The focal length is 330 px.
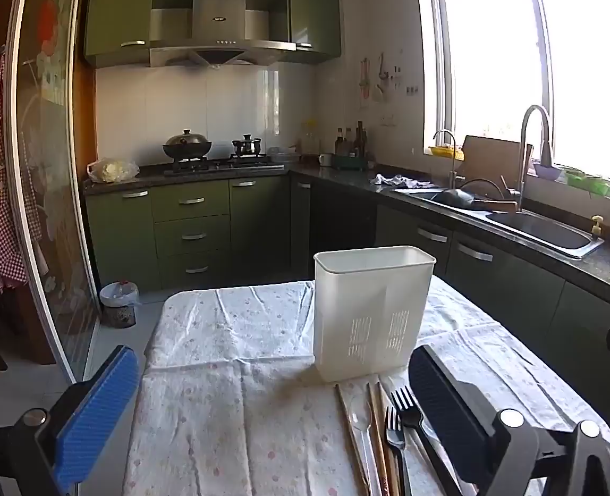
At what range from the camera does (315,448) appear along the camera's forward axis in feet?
0.972

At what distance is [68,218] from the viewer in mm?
1315

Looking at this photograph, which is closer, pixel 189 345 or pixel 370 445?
pixel 370 445

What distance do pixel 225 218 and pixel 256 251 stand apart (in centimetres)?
32.2

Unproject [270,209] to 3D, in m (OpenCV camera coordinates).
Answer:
(-0.220, -0.244, 2.068)

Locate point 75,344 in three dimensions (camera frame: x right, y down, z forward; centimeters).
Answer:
(-100.9, 42.5, 114.1)

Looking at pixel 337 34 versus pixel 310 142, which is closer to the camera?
pixel 337 34

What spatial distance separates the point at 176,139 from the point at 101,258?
2.881 feet

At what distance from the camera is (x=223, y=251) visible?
6.671 ft

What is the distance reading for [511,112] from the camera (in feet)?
4.138

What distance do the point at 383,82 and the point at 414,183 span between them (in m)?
0.918

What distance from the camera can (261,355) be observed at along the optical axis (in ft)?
1.457

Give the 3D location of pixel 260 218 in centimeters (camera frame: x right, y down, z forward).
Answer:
(-28.3, -18.9, 205.7)

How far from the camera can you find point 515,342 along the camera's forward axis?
18.18 inches

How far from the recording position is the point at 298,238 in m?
2.081

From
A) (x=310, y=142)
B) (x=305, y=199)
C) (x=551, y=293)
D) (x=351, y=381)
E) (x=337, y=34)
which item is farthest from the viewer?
(x=310, y=142)

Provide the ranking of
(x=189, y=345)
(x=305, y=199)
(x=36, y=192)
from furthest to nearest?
(x=305, y=199)
(x=36, y=192)
(x=189, y=345)

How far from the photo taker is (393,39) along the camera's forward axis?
1.694m

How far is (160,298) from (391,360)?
1.861 meters

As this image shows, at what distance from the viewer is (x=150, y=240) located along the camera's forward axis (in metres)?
1.798

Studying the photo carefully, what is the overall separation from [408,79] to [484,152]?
0.693m

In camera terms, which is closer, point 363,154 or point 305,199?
point 305,199

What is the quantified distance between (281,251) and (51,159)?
153.6 cm
